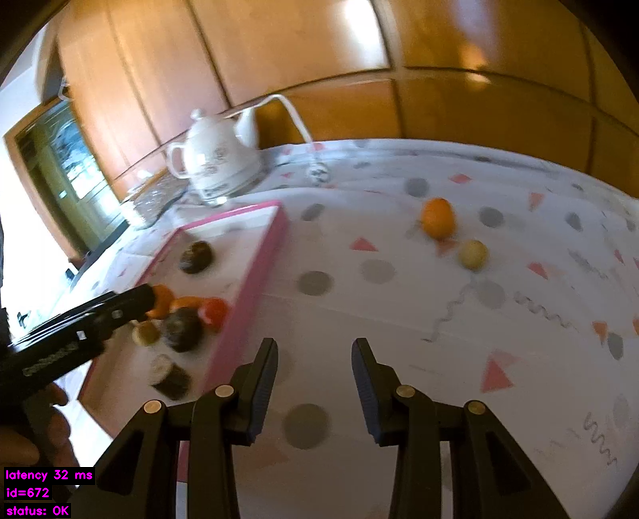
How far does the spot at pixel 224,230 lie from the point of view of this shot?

The range from the camera to the spot at pixel 224,230 is 330 mm.

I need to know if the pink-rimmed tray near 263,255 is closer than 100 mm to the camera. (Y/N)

N

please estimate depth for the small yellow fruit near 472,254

Measured from the camera, the small yellow fruit near 472,254 is 180 mm away.

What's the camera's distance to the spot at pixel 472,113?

Along the camera's viewing axis, the spot at pixel 472,113 is 274 mm out.

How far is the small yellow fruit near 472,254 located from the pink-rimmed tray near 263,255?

The 3D distance between the small yellow fruit near 472,254 and the pink-rimmed tray near 263,255 comes to 194 mm.

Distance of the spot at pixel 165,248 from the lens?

The estimated depth of the spot at pixel 165,248 from the camera is 317 mm.

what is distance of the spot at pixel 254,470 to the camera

Looking through the camera, the spot at pixel 254,470 is about 118 mm away.

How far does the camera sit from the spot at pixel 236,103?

The camera is separated from the spot at pixel 236,103 by 443 mm.

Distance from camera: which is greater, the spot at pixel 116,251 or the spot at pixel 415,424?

When the spot at pixel 116,251 and the spot at pixel 415,424 are compared by camera distance, the farther is the spot at pixel 116,251.

